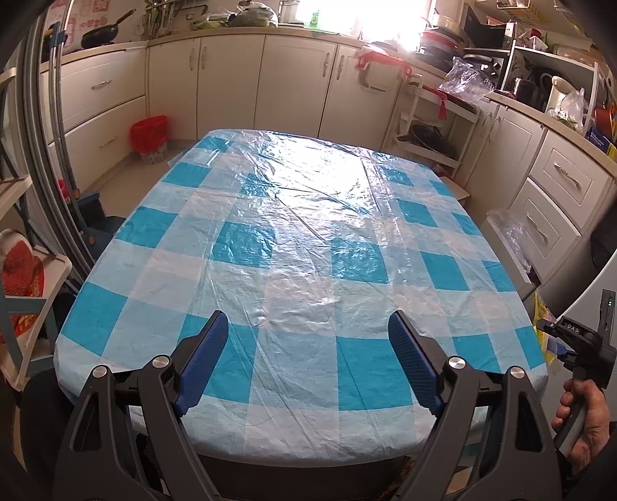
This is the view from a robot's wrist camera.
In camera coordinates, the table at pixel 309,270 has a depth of 8 inches.
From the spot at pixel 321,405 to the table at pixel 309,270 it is 4 inches.
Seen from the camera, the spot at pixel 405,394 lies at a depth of 5 inches.
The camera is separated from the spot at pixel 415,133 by 39 inches.
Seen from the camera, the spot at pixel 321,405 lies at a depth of 5 inches.
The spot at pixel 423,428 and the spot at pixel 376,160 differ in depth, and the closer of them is the spot at pixel 423,428.
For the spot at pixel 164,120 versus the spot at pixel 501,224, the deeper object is the spot at pixel 164,120.
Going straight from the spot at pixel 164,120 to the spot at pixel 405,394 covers 60 inches.
